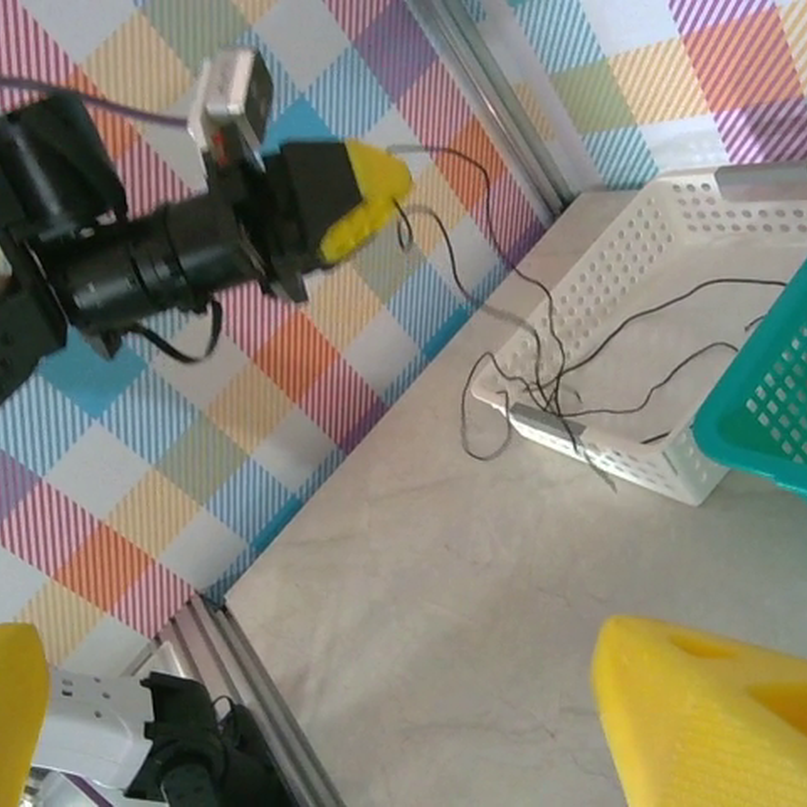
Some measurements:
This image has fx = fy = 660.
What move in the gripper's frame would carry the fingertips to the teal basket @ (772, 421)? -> Shift 11.4 inches right, 4.6 inches down and 11.8 inches forward.
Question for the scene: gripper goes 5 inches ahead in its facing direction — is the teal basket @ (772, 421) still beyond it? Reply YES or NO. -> YES.
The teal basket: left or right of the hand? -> Confirmed: right.
